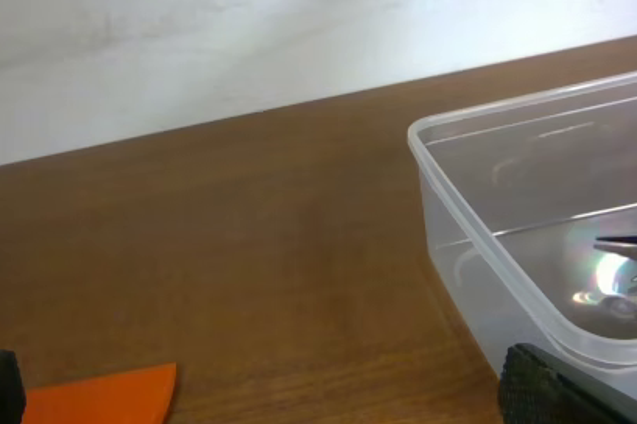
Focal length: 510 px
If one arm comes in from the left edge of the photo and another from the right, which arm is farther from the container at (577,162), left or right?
Left
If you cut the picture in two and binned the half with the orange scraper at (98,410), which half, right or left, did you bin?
Left
